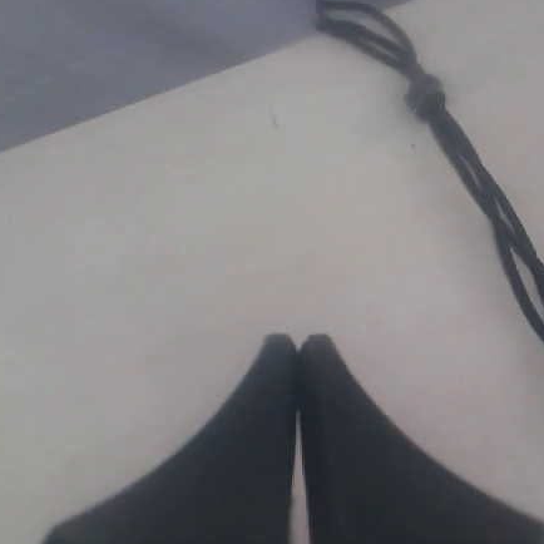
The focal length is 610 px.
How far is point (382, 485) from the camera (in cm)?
6.3
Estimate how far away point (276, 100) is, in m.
0.542
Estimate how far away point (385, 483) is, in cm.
6.4
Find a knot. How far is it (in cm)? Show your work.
Pixel: (424, 98)
Edge pixels: (409, 106), (437, 78)
Apparent size = sqrt((437 - 409)^2 + (106 - 78)^2) = 40 px
Real size: about 3.4 cm
Depth = focal length * real size / apparent size = 610 * 3.4 / 40 = 51.9 cm
